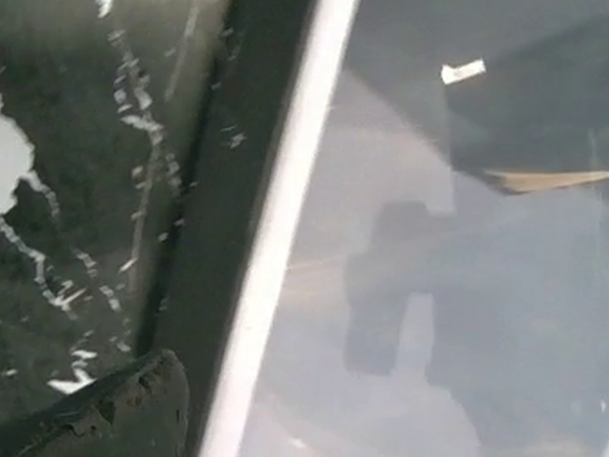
- So how far is the spot at pixel <4, 2> from the spot at pixel <53, 246>, in centimetres? Format: JSON
- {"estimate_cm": 6.7}
- What is the direct line distance between the spot at pixel <555, 436> and the spot at pixel <544, 203>, in centimetres? Format: JSON
- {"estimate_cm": 8.6}
- I'd like the distance from the camera to the spot at pixel <438, 398>. Answer in centimetres. Format: JSON
- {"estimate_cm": 26.7}
